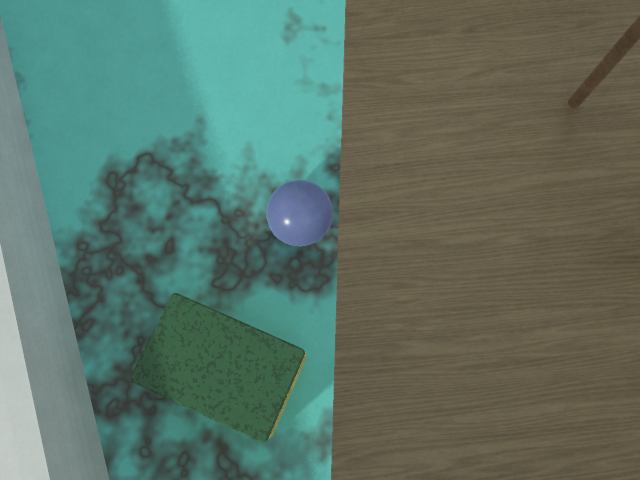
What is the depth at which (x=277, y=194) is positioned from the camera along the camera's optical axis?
36.1cm

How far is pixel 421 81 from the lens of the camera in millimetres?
1327

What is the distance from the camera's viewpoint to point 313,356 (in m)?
0.37

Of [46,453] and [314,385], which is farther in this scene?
[314,385]

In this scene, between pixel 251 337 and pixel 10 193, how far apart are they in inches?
6.66

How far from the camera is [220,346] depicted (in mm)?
335

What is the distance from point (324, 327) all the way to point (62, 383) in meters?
0.16

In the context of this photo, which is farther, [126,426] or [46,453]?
[126,426]

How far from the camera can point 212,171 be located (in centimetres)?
40.4

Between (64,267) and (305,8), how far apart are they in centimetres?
25.5

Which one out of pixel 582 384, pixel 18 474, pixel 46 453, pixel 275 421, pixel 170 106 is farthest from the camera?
pixel 582 384

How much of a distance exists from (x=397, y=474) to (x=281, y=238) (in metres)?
0.89

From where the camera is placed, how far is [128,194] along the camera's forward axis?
0.40m

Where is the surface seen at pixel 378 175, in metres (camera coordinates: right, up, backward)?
(0.128, 0.141, -1.270)

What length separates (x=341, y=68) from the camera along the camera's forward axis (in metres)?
0.42

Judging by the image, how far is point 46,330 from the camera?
1.102 ft

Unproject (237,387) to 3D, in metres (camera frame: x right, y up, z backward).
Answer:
(-0.047, -0.083, -0.329)
